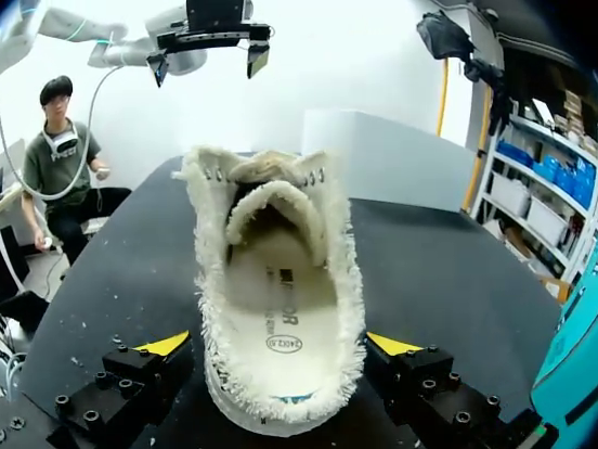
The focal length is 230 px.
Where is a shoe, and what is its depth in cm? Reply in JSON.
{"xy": [281, 276], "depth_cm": 14.8}
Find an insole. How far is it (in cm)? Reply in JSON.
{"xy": [281, 313], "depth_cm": 12.3}
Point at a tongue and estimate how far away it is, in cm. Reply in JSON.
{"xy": [283, 195], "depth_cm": 12.4}
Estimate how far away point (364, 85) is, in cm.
124.5
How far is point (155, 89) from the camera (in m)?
1.04
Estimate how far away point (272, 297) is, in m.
0.13
